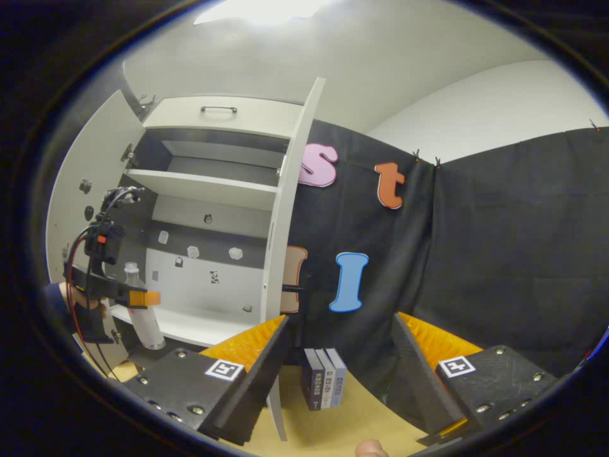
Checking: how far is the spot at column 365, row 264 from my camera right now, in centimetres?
75.3

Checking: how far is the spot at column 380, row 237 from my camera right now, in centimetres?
77.4

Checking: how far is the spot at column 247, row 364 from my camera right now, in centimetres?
8.0

